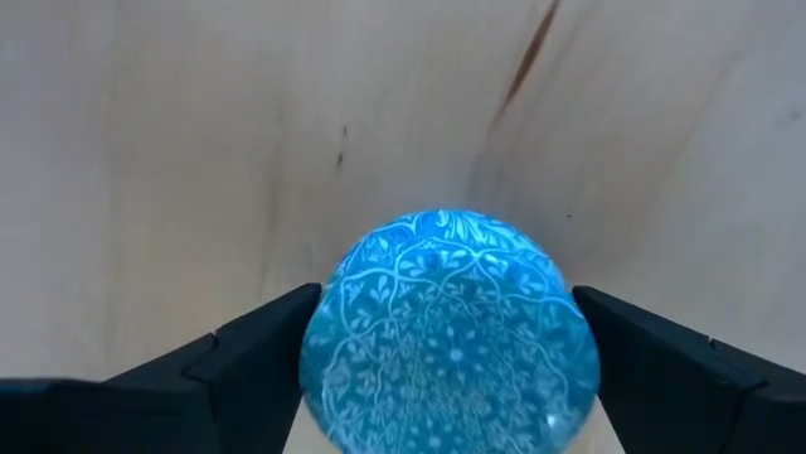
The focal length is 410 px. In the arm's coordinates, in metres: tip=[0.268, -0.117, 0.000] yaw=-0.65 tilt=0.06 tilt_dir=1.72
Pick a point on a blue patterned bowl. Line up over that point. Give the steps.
Blue patterned bowl: at (448, 331)
Going straight down, the gripper lands at: (444, 302)
Offset right in the image ≈ 0.000 m
Offset up in the image ≈ 0.009 m (measured parallel to the ground, though from here the point appears below the landing spot)
Image right, in the arm's axes = (cos(yaw), sin(yaw)) = (cos(-0.65), sin(-0.65)) = (0.796, -0.605)
Image up, in the arm's axes = (-sin(yaw), cos(yaw)) = (0.605, 0.796)
Move = offset right · image right + offset up · image up = 0.000 · (0.796, -0.605) + 0.009 · (0.605, 0.796) = (0.005, 0.007) m
New position = tip + move = (0.268, -0.117) + (0.005, 0.007) = (0.273, -0.110) m
Length of the move = √(0.005² + 0.007²) = 0.009 m
Already lined up (within 0.02 m)? 0.009 < 0.02, so yes
